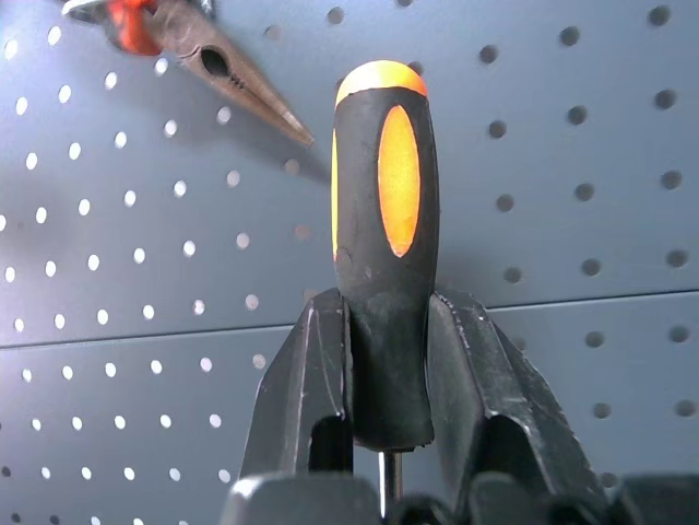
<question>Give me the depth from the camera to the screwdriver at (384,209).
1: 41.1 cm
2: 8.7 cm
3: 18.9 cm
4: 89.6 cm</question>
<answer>2</answer>
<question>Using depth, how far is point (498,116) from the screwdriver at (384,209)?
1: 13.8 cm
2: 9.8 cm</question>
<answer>2</answer>
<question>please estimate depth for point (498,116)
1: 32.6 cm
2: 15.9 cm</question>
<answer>2</answer>
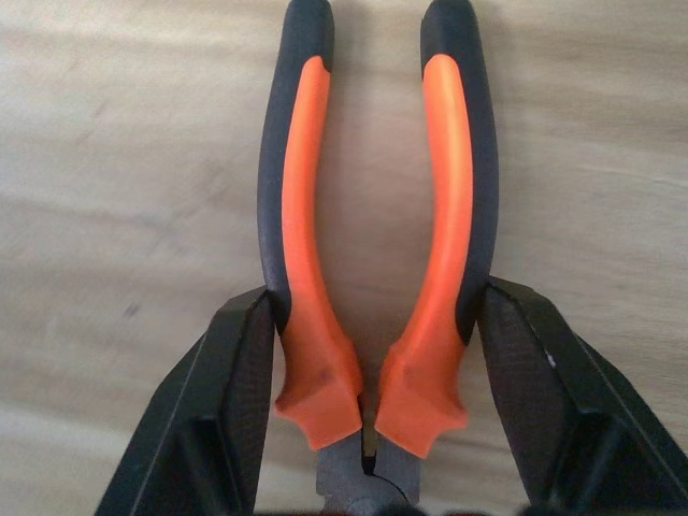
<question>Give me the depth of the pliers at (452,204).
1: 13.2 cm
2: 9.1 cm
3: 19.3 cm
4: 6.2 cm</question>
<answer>2</answer>
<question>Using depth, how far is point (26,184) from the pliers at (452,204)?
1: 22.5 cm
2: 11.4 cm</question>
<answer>2</answer>
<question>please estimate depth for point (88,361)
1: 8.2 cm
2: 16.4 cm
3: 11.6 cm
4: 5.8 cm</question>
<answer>3</answer>
